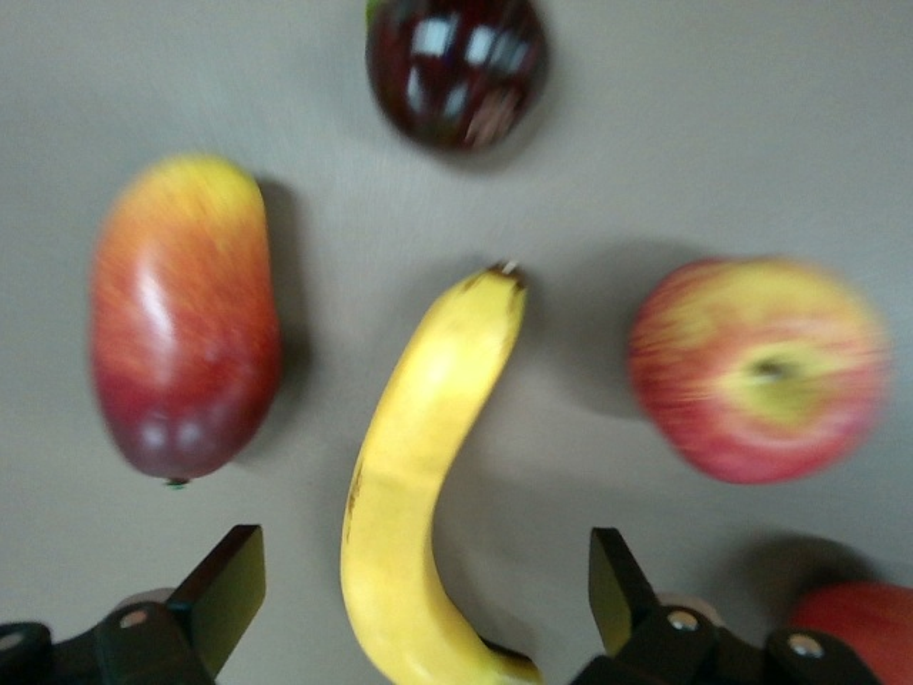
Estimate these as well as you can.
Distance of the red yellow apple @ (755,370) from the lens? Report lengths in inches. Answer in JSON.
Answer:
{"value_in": 6.2}
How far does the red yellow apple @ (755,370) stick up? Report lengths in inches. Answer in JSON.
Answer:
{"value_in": 2.6}
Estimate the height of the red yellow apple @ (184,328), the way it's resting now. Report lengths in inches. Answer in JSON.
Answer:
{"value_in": 2.2}
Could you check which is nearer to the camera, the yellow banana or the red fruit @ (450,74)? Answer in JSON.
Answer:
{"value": "red fruit"}
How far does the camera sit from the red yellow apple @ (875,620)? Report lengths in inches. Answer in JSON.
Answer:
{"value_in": 7.6}
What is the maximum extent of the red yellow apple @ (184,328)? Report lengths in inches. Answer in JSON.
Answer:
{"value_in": 4.6}
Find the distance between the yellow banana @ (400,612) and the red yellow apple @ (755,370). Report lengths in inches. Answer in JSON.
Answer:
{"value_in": 6.1}
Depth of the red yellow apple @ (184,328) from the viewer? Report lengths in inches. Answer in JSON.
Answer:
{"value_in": 7.3}
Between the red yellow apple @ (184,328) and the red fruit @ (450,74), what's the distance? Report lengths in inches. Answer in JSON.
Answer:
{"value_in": 4.7}
